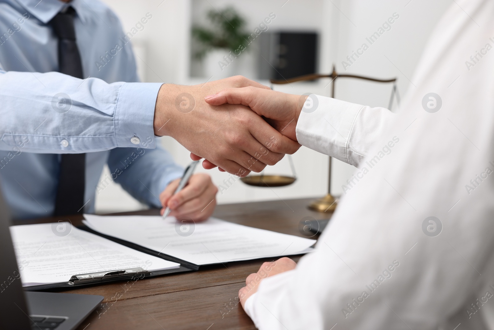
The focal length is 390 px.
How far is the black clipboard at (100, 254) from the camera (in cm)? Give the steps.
Edges: (22, 284), (191, 269)
Actual size ≈ 26.5 cm
Size in pixels = √((191 − 22)² + (284 − 269)²) = 170 px
Distance from the camera = focal length × actual size / size in pixels = 390 × 26.5 / 170 = 60.8 cm
